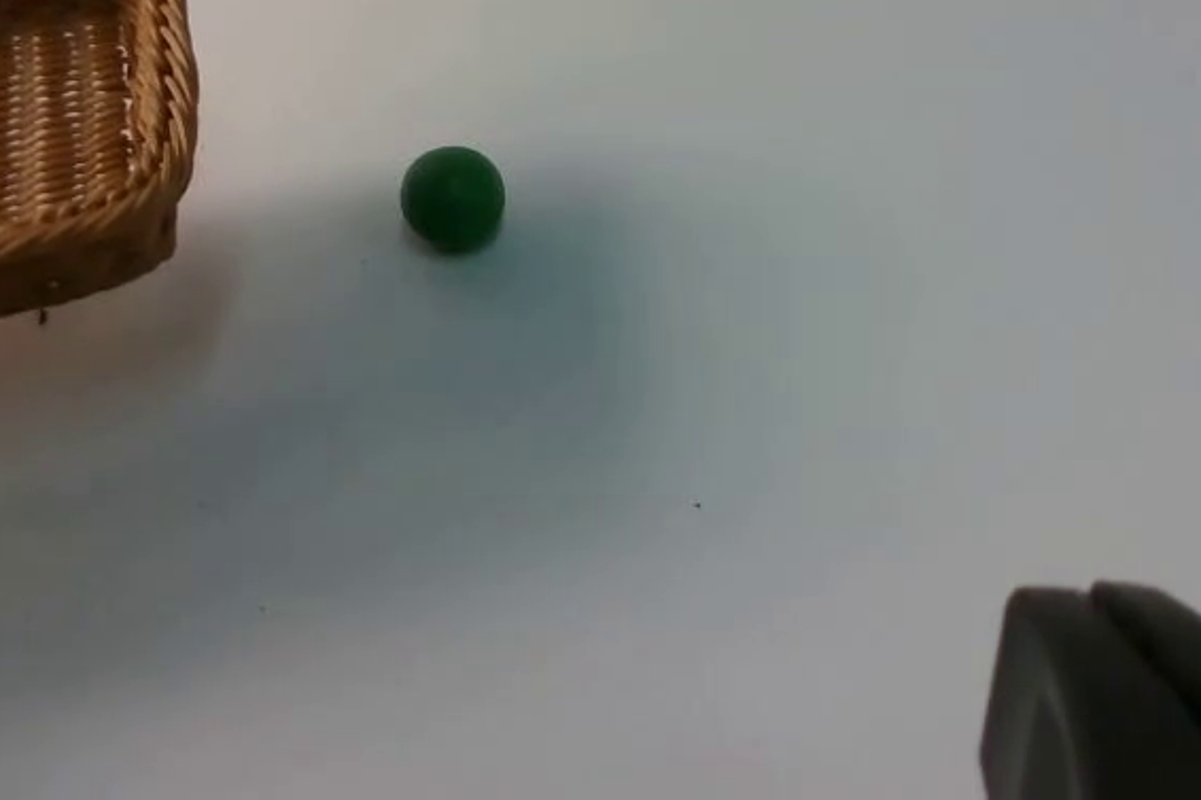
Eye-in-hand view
Query: the ball at <453, 198>, width
Report lengths in mm.
Result: 43mm
Query: Need depth of the ball at <453, 198> from the camera. Report lengths in mm.
Result: 532mm
